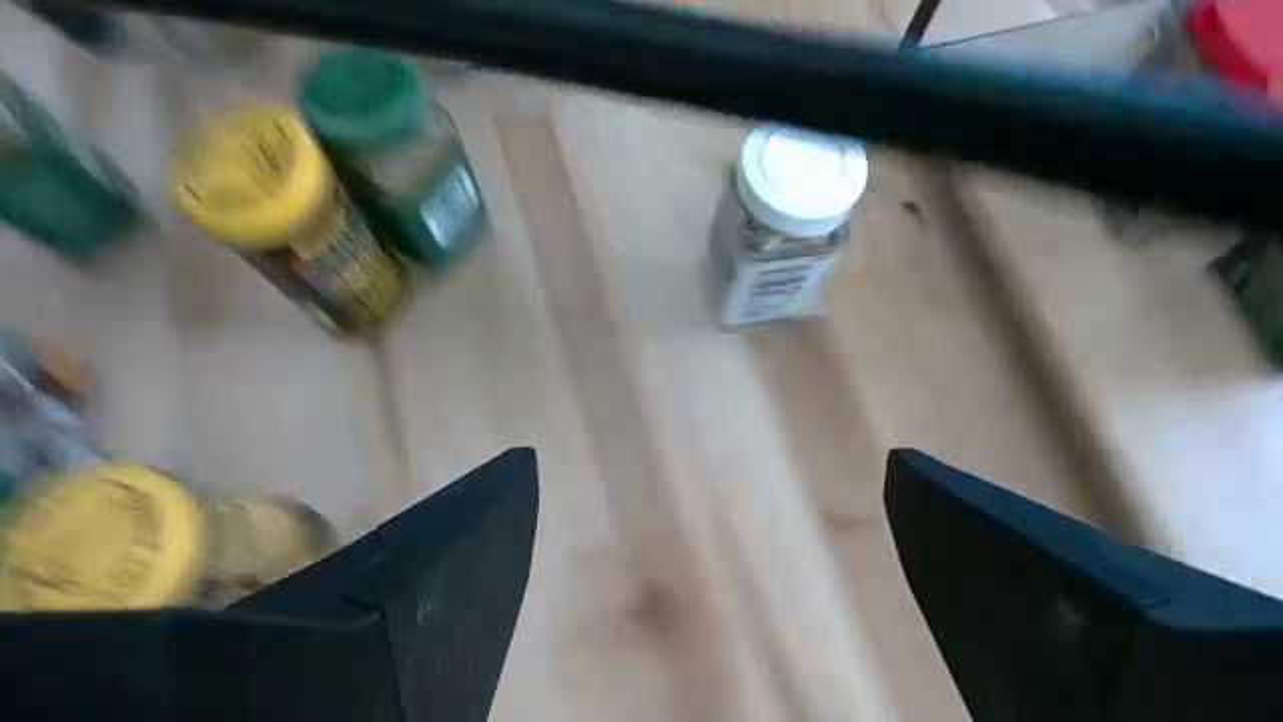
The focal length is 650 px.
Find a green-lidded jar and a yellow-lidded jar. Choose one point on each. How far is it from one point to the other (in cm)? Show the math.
Green-lidded jar: at (385, 129), depth: about 22.6 cm
Yellow-lidded jar: at (261, 193), depth: about 21.3 cm
Gap in the image plane: about 4.4 cm
Depth gap = 22.6 - 21.3 = 1.3 cm
Total distance = sqrt(gap in the image plane^2 + depth gap^2) = sqrt(4.4^2 + 1.3^2) = 4.6 cm
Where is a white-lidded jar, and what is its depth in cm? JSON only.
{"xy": [798, 179], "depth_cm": 22.7}
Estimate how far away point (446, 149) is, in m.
0.26
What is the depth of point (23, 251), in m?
0.32
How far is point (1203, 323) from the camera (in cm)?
28.5
